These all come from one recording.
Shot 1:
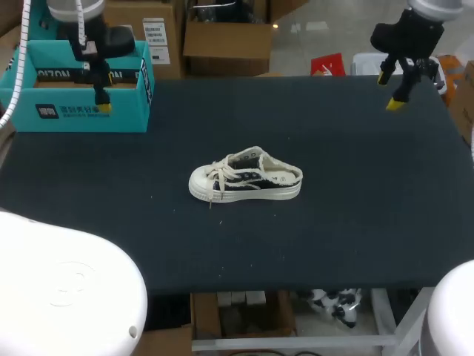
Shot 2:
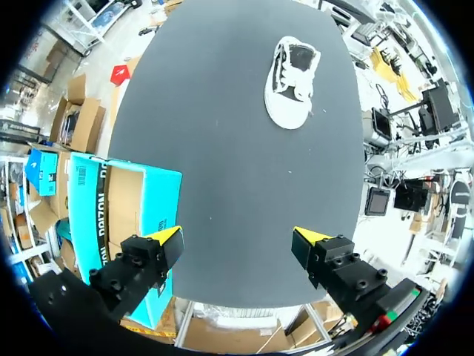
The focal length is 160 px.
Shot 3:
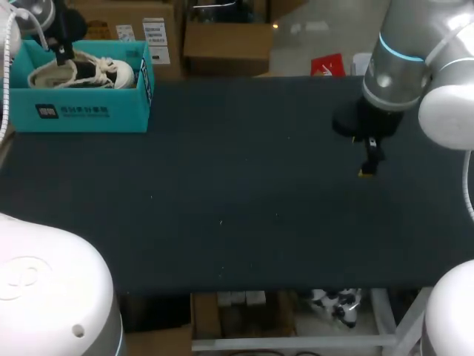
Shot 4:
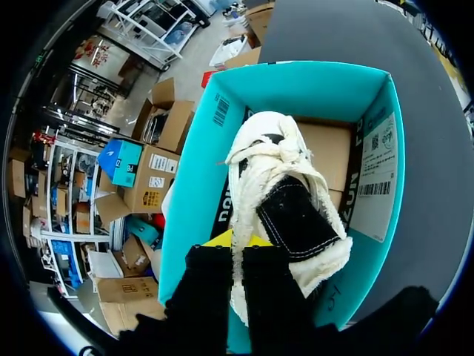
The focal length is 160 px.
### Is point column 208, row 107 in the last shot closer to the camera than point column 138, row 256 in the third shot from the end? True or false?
false

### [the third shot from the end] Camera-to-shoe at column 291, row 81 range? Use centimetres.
about 25.1 cm

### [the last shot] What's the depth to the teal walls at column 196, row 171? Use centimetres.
about 19.1 cm

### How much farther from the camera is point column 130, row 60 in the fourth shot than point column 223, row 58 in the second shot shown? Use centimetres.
156.2 cm

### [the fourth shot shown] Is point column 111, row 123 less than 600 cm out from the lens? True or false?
true

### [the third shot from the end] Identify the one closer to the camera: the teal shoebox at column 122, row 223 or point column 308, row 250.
point column 308, row 250

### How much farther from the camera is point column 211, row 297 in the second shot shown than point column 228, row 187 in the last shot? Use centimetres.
7.4 cm

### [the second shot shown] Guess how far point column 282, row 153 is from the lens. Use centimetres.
about 32.2 cm

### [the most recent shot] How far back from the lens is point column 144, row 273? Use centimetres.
about 94.5 cm

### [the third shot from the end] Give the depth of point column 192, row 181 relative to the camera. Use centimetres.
about 31.9 cm

